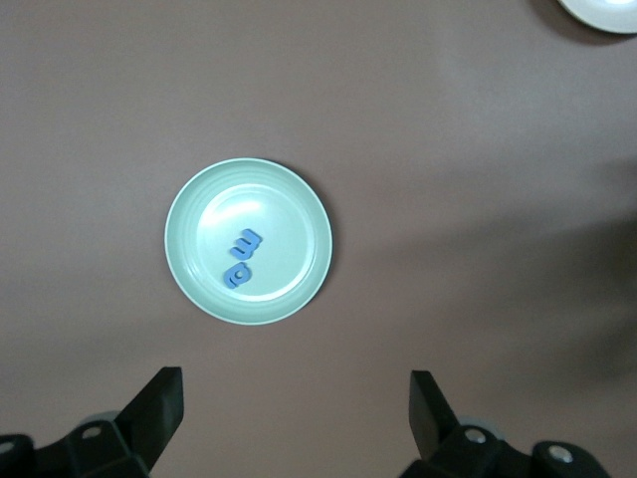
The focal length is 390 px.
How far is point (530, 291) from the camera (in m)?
0.481
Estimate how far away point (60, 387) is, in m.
0.522
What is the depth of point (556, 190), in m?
0.461
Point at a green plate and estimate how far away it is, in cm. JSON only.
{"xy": [200, 199], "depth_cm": 46.5}
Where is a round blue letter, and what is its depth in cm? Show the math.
Location: (237, 274)
Edges: (225, 281), (248, 269)
Span in the image = √((248 − 225)² + (281 − 269)²) = 26 px
Physical span ≈ 3.3 cm
Distance = focal length × physical span / span in the image = 390 × 3.3 / 26 = 49.5 cm
